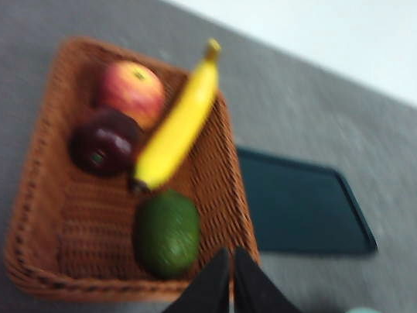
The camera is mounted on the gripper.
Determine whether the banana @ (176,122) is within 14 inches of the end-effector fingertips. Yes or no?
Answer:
Yes
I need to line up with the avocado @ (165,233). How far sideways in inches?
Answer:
2.2 to the left
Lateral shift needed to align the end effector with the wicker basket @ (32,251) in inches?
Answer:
5.4 to the left
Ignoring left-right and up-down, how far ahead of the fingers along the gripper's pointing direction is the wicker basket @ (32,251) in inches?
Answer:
4.1
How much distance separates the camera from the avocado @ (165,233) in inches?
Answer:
11.6
